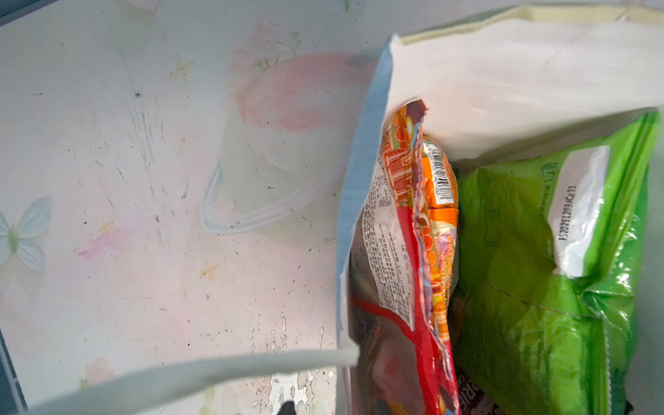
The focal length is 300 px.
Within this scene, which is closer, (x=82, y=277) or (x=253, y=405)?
(x=253, y=405)

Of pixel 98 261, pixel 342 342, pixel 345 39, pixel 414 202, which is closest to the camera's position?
pixel 342 342

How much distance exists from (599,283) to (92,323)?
489mm

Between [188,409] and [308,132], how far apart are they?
0.341 m

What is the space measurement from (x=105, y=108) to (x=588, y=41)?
44.2cm

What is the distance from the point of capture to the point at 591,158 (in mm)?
129

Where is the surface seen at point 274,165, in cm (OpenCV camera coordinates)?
(-6.5, -4.2, 34.5)

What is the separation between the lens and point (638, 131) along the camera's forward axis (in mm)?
127

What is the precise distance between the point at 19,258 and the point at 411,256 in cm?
49.2

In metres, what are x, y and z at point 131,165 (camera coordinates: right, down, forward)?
(-0.236, -0.045, 0.361)

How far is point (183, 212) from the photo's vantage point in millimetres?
354

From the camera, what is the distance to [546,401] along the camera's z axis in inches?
6.08

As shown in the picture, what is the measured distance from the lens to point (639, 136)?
0.419 ft

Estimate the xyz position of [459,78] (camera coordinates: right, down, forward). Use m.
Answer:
(0.050, -0.047, 0.123)

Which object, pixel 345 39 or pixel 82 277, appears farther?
pixel 82 277

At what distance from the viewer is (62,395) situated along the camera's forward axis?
0.367 metres

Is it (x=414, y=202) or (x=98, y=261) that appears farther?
(x=98, y=261)

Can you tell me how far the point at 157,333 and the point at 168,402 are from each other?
0.081 meters

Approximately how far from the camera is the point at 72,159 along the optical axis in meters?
0.369

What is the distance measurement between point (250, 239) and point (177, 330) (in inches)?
5.43

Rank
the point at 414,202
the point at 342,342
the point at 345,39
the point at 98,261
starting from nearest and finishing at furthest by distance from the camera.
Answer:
the point at 342,342 < the point at 414,202 < the point at 345,39 < the point at 98,261

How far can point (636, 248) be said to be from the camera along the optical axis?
136mm

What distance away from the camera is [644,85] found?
0.118m
